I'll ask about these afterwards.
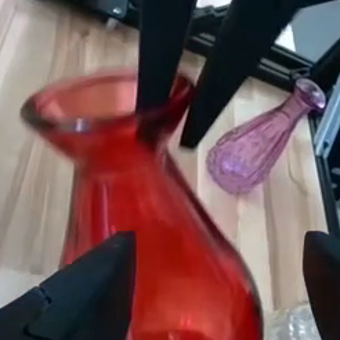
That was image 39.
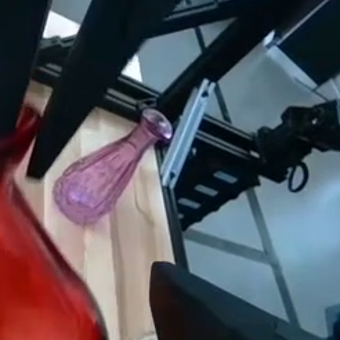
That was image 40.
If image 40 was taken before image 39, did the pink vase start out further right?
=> no
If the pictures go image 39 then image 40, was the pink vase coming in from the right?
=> yes
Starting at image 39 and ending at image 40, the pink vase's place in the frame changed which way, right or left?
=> left
